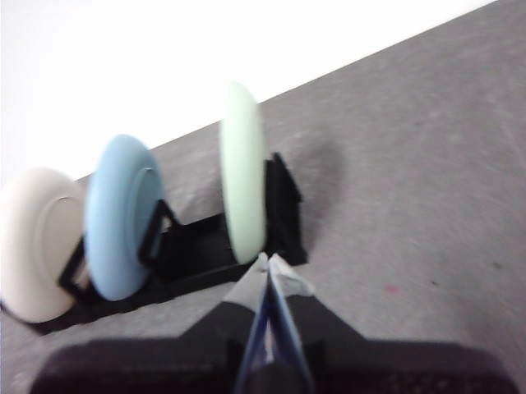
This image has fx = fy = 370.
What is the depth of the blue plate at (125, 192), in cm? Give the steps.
Actual span ≈ 18.1 cm
Edges: (105, 298), (136, 139)
Span in the image = √((136 - 105)² + (298 - 139)²) = 162 px
Distance from the camera = focal length · actual span / span in the image = 370 · 18.1 / 162 = 41.3 cm
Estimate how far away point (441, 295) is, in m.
0.314
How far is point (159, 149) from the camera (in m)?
0.834
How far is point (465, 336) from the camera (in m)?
0.284
